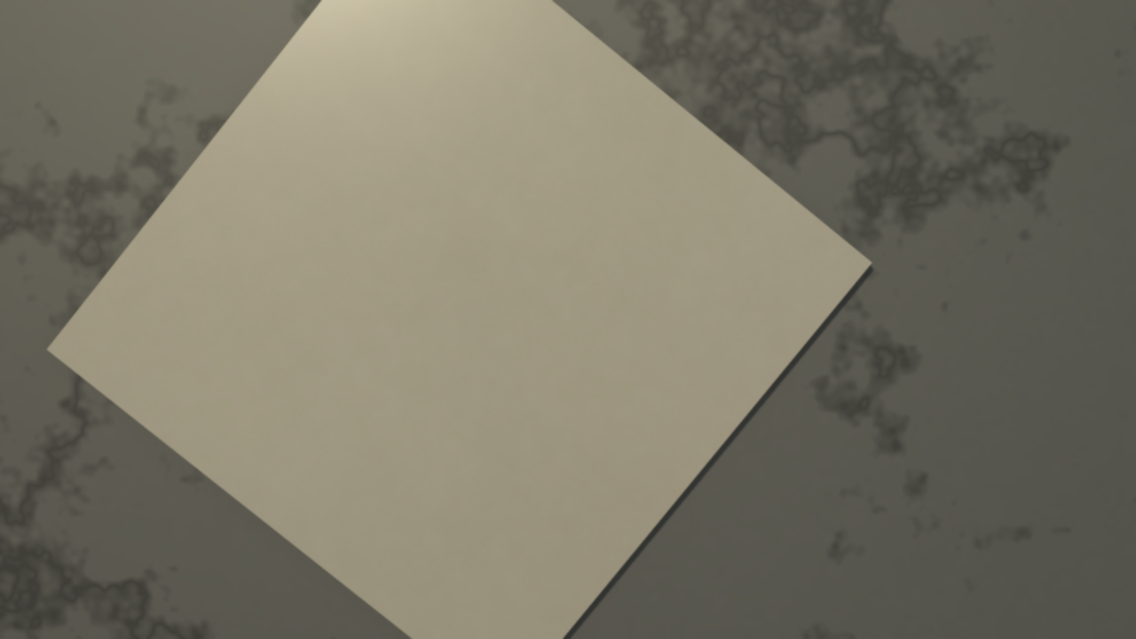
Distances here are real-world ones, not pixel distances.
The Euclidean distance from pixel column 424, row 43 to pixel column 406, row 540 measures 9 centimetres.
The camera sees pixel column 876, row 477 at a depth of 28 centimetres.
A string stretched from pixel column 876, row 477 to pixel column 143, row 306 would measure 14 centimetres.
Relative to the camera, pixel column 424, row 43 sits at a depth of 27 centimetres.
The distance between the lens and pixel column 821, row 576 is 28 centimetres.
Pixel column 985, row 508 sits 28 centimetres from the camera.
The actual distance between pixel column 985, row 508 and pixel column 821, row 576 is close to 3 centimetres.
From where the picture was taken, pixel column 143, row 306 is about 27 centimetres away.
